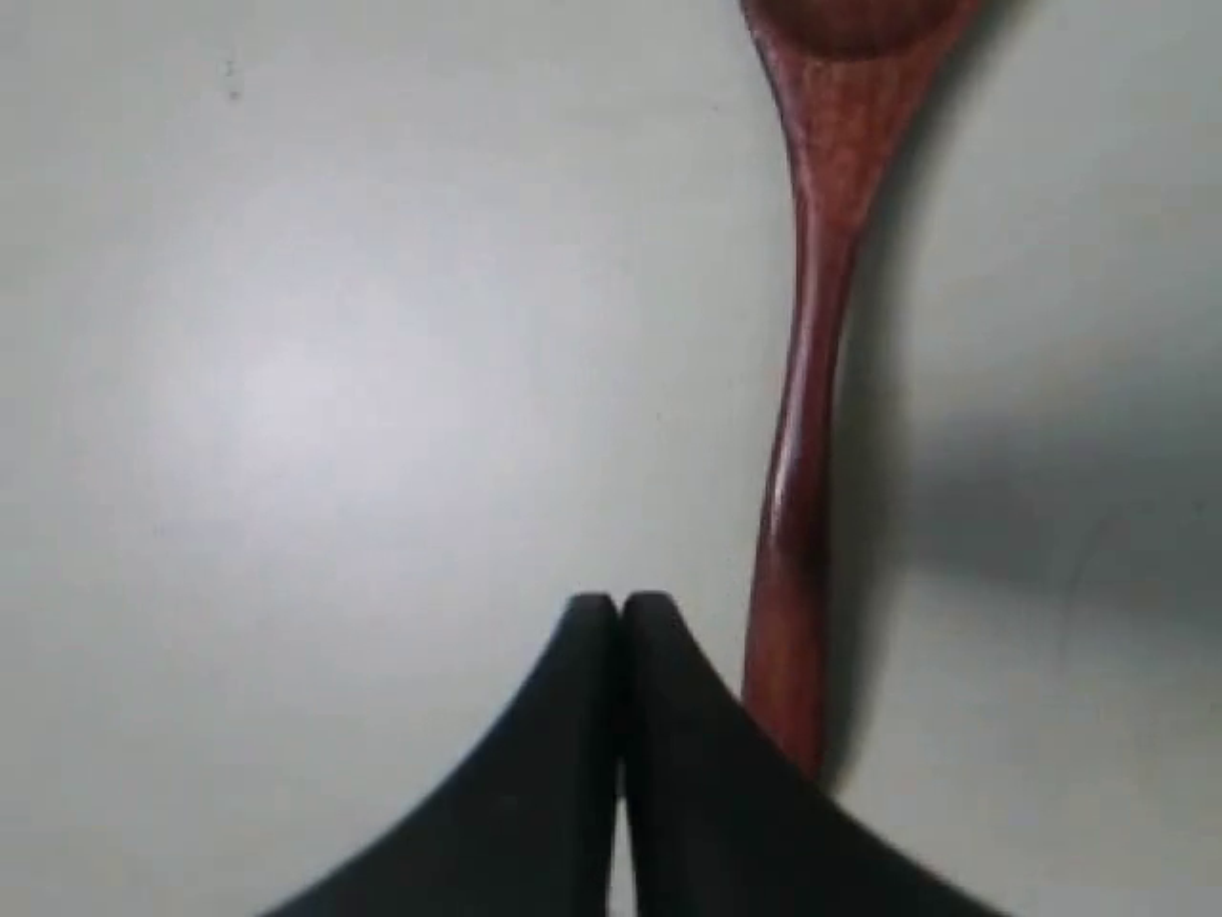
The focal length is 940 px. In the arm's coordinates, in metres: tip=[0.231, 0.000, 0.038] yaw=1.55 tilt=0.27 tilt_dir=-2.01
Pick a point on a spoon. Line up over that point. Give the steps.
Spoon: at (850, 65)
Spot straight below the gripper: (683, 531)
Offset right in the picture: about 0.023 m
Offset up in the picture: about 0.076 m
Picture right, in the arm's axes = (cos(yaw), sin(yaw)) = (cos(1.55), sin(1.55)) = (0.021, 1.000)
Picture up, in the arm's axes = (-sin(yaw), cos(yaw)) = (-1.000, 0.021)
Move = offset right * picture right + offset up * picture up = 0.023 * (0.021, 1.000) + 0.076 * (-1.000, 0.021) = (-0.076, 0.025) m
New position = tip + move = (0.231, 0.000) + (-0.076, 0.025) = (0.155, 0.025) m
Distance to move = sqrt((-0.076)^2 + 0.025^2) = 0.080 m
Lined up before moving (within 0.02 m)? 0.080 >= 0.02, so no
